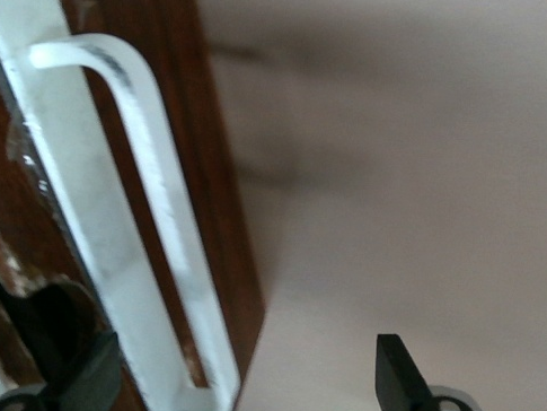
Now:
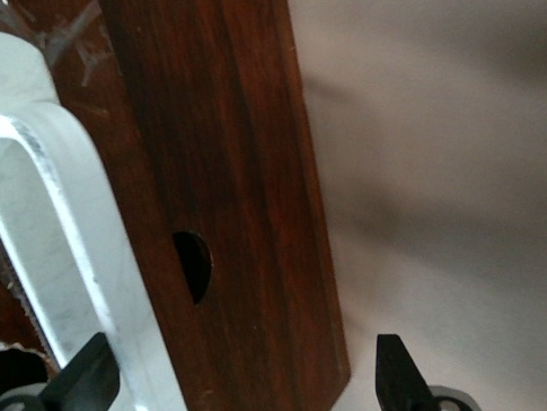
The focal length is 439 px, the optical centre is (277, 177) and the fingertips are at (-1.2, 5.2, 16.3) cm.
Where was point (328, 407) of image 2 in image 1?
[255, 339]
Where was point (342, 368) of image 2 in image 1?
[259, 304]
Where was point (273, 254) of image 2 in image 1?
[208, 200]
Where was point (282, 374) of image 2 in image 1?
[226, 311]
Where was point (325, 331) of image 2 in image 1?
[245, 272]
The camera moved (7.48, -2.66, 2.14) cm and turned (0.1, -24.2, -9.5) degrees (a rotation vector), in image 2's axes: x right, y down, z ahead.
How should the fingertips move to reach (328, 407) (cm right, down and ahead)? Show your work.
Same point in image 1: (255, 339)
Lens distortion: small
Without the rotation = (255, 339) rotated by (-0.1, 24.2, 9.5) degrees = (418, 359)
Shift in x = 418 - 328 = 90 px
Pixels from centre = 418 - 277 = 141 px
Depth = (focal length × move right - pixels from centre × move ahead) / shift = (439 × 7.48 - 141 × 2.14) / 90 = (3283.72 - 301.74) / 90 = 2981.98 / 90 = 33.1 cm
Right of the camera = (x - centre x) × depth / focal length = (328 - 277) × 33.1 / 439 = 3.8 cm
Down from the camera = (y - centre y) × depth / focal length = (407 - 177) × 33.1 / 439 = 17.3 cm
Offset = (right, down, depth) - fingertips = (3.8, 17.3, 33.1) - (-1.2, 5.2, 16.3) = (5.0, 12.1, 16.8) cm
Would closing now pinch that exact spot? no
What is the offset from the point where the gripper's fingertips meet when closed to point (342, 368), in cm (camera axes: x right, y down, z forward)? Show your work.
Same point in image 1: (259, 304)
Lens distortion: small
Without the rotation = (259, 304) rotated by (-0.1, 24.2, 9.5) degrees = (429, 324)
Shift in x = 429 - 342 = 87 px
Pixels from centre = 429 - 277 = 152 px
Depth = (focal length × move right - pixels from centre × move ahead) / shift = (439 × 7.48 - 152 × 2.14) / 87 = (3283.72 - 325.28) / 87 = 2958.44 / 87 = 34.0 cm
Right of the camera = (x - centre x) × depth / focal length = (342 - 277) × 34.0 / 439 = 5.0 cm
Down from the camera = (y - centre y) × depth / focal length = (368 - 177) × 34.0 / 439 = 14.8 cm
Offset = (right, down, depth) - fingertips = (5.0, 14.8, 34.0) - (-1.2, 5.2, 16.3) = (6.2, 9.6, 17.7) cm
Would closing now pinch that exact spot? no
